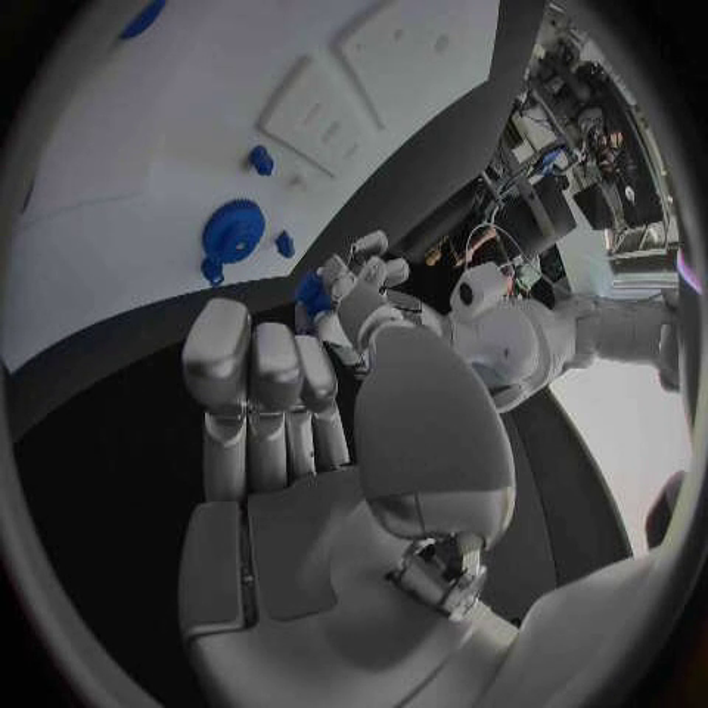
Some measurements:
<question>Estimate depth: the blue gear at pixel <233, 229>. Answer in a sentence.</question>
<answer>From the viewpoint of this photo, the blue gear at pixel <233, 229> is 0.144 m away.</answer>
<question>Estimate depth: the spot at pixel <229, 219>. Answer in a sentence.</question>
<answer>From the viewpoint of this photo, the spot at pixel <229, 219> is 0.134 m away.</answer>
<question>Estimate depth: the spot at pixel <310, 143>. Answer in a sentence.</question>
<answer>From the viewpoint of this photo, the spot at pixel <310, 143> is 0.128 m away.</answer>
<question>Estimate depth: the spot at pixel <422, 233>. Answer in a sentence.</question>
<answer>From the viewpoint of this photo, the spot at pixel <422, 233> is 1.389 m away.</answer>
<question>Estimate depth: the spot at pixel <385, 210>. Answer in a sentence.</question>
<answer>From the viewpoint of this photo, the spot at pixel <385, 210> is 0.368 m away.</answer>
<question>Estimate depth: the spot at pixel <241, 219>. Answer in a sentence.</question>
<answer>From the viewpoint of this photo, the spot at pixel <241, 219> is 0.143 m away.</answer>
